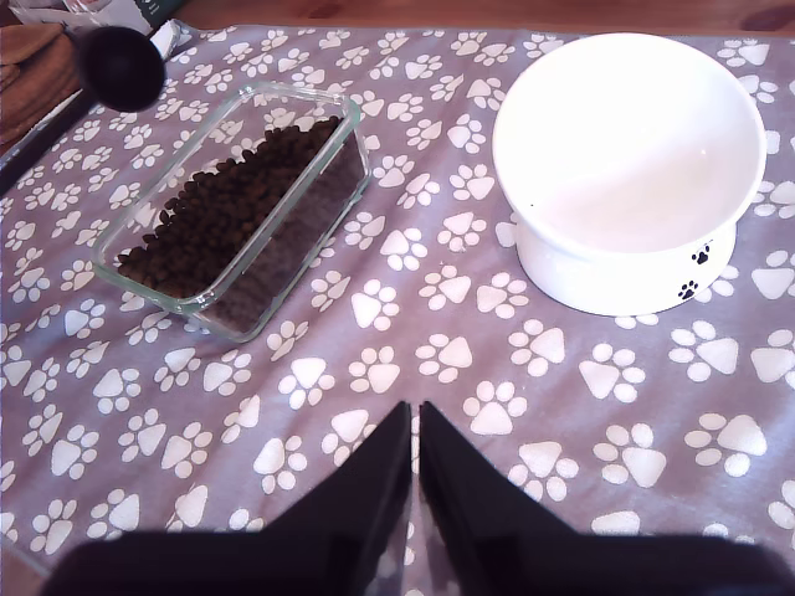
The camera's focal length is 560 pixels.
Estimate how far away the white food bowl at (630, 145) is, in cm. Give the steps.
Physical size ≈ 14.9 cm
Edges: (599, 36), (672, 306)
Apparent size = √((672 - 599)² + (306 - 36)²) = 280 px
Depth = focal length · physical size / apparent size = 560 · 14.9 / 280 = 29.8 cm
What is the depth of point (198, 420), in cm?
34.8
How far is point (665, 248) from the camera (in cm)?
26.2
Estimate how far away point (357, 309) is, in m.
0.358
